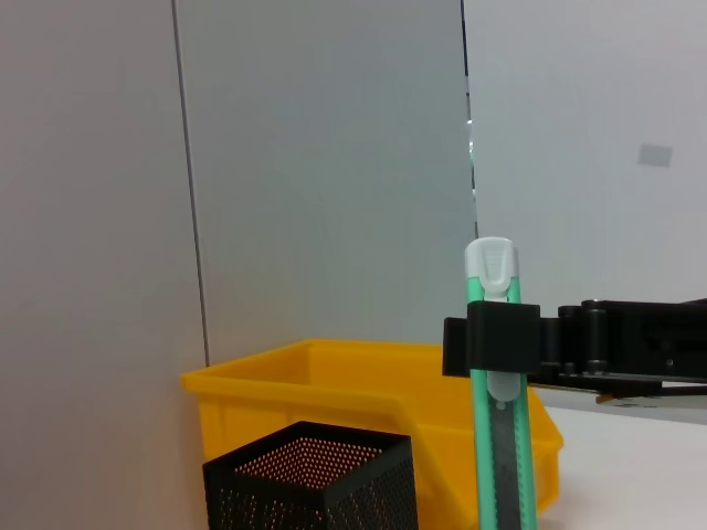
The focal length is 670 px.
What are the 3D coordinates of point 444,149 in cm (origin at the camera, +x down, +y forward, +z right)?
(-13.0, 74.0, 10.9)

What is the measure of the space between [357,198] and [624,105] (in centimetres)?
29.0

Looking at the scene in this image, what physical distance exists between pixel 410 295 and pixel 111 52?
366 mm

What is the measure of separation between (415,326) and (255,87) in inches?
11.54

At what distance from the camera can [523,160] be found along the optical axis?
2.448ft

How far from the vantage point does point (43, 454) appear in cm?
40.3

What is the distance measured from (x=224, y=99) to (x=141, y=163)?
93 millimetres

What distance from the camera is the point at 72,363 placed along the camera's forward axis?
418mm

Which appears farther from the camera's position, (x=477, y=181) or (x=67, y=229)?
(x=477, y=181)

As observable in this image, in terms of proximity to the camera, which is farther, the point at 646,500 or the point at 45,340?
the point at 646,500

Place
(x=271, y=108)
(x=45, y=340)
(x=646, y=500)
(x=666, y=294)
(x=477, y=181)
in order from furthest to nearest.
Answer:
(x=477, y=181)
(x=666, y=294)
(x=271, y=108)
(x=646, y=500)
(x=45, y=340)

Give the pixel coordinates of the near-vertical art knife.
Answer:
[499, 443]

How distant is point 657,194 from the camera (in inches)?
26.44

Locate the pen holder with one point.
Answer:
[310,480]

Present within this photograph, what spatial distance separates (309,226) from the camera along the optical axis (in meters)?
0.578

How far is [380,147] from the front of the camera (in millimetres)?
656

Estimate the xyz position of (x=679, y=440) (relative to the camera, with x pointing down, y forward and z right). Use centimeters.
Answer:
(15.1, 59.5, 29.3)

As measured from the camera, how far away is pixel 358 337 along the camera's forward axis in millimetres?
623

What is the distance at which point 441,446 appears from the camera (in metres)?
0.484
